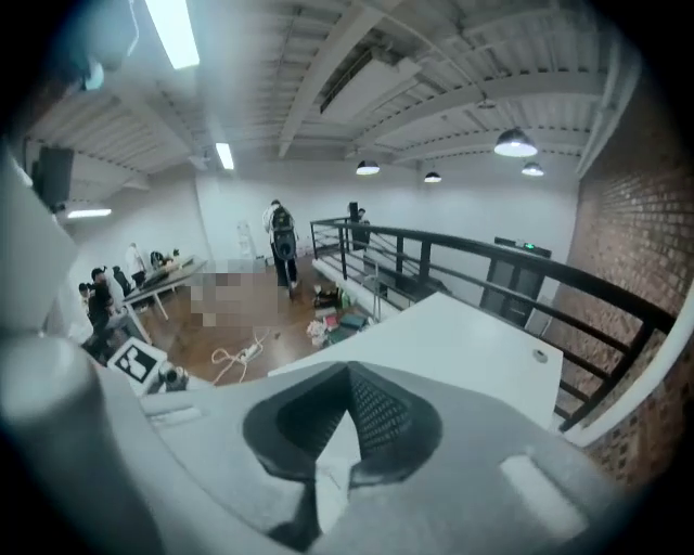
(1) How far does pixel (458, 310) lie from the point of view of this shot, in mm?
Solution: 623
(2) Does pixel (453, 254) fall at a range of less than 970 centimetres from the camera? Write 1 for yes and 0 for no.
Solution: 1
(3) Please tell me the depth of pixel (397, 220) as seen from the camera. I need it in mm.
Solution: 5753
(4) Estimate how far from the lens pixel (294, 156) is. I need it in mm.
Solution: 3649
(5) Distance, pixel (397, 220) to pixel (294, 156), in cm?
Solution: 401.8
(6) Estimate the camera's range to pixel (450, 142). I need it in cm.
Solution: 306.0
